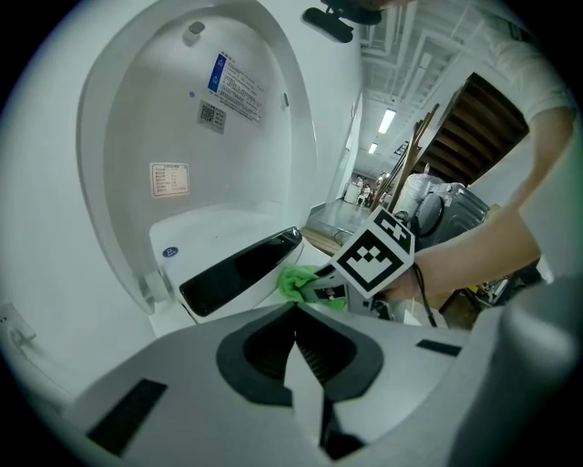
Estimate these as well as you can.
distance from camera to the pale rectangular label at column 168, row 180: 12.3 centimeters
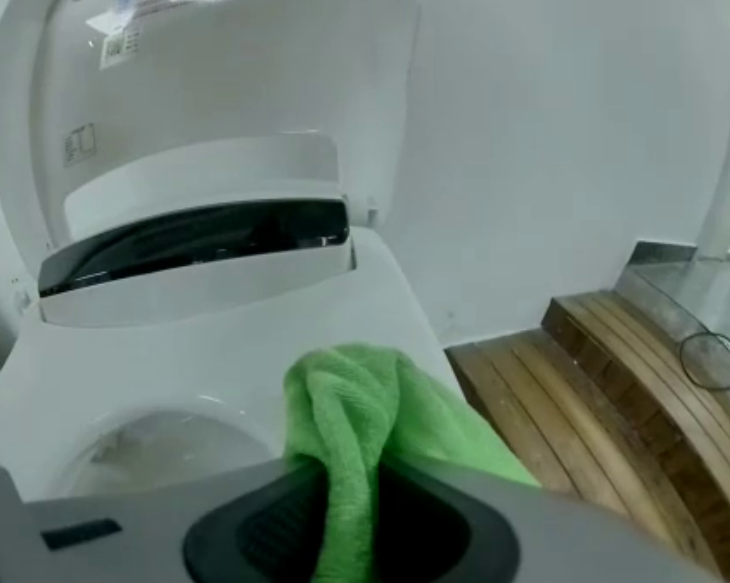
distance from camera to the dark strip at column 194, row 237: 16.7 centimeters
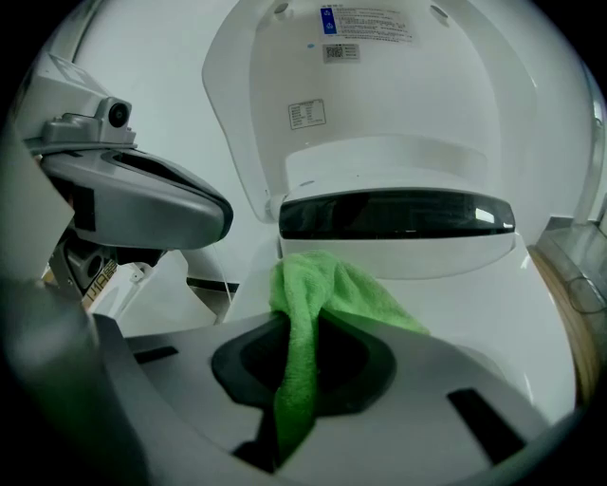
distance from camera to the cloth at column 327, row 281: 10.7 centimeters
